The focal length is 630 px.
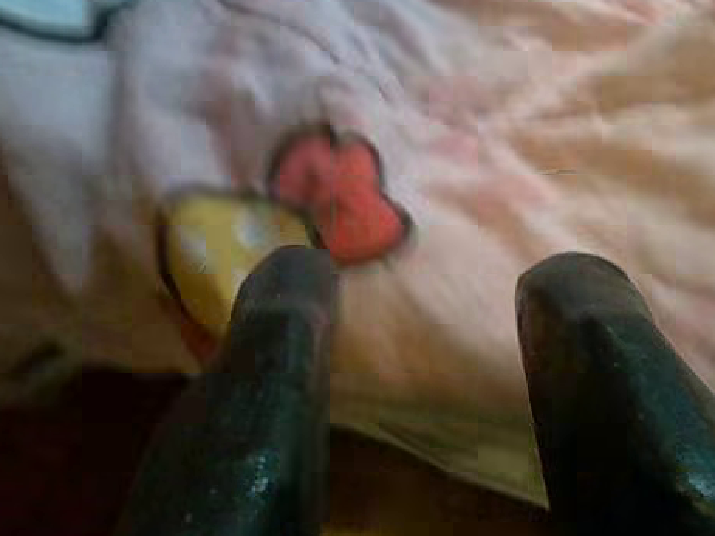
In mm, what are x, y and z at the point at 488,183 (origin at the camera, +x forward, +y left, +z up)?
(203, -42, 28)

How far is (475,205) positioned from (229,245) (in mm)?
78

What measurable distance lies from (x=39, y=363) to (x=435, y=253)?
0.252 metres

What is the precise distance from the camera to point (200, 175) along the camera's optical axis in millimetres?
191

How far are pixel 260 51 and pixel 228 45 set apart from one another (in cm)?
1.2

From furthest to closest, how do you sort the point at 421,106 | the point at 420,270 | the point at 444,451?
the point at 444,451, the point at 421,106, the point at 420,270

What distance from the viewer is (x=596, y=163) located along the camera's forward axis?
213 mm

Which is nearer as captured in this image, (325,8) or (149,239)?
(149,239)

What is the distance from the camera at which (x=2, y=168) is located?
22.7 cm

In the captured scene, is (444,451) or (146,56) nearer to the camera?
(146,56)

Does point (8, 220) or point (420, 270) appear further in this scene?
point (8, 220)

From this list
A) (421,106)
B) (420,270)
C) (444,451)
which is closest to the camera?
(420,270)

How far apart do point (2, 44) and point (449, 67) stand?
0.550 ft

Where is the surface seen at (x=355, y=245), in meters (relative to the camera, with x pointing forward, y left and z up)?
(0.183, 0.001, 0.007)

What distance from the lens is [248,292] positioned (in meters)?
0.089

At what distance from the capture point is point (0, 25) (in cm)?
23.9

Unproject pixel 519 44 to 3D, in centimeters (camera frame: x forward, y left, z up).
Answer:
(21.8, -5.7, 8.0)

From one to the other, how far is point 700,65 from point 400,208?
127 millimetres

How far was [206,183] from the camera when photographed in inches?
7.48

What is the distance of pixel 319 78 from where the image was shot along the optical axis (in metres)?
0.204

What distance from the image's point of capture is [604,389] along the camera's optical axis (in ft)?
0.214

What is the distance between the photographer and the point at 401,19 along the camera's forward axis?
22.3 cm

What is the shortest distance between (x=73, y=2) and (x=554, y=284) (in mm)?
243
